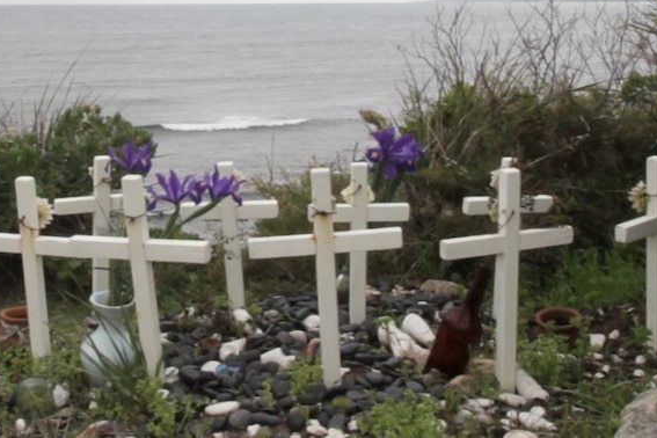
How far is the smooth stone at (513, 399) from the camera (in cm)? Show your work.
Endpoints: (496, 396), (527, 402)
Actual size ≈ 12.0 cm
Size in pixels = sqrt((527 - 496)^2 + (402 - 396)^2) = 32 px
Focal length ≈ 990 px
Depth = focal length * actual size / size in pixels = 990 * 12.0 / 32 = 371.2 cm
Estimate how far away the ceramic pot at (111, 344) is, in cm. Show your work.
Endpoints: (104, 290), (103, 385)
Actual size ≈ 37.3 cm
Size in pixels = sqrt((104 - 103)^2 + (385 - 290)^2) = 95 px
Depth = focal length * actual size / size in pixels = 990 * 37.3 / 95 = 388.7 cm
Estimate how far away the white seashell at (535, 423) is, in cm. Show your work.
Endpoints: (518, 417), (556, 429)
Actual size ≈ 14.6 cm
Size in pixels = sqrt((556 - 518)^2 + (429 - 417)^2) = 40 px
Depth = focal length * actual size / size in pixels = 990 * 14.6 / 40 = 361.4 cm
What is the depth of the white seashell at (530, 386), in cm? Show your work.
Endpoints: (516, 371), (548, 398)
Actual size ≈ 16.6 cm
Size in pixels = sqrt((548 - 516)^2 + (398 - 371)^2) = 42 px
Depth = focal length * actual size / size in pixels = 990 * 16.6 / 42 = 391.3 cm
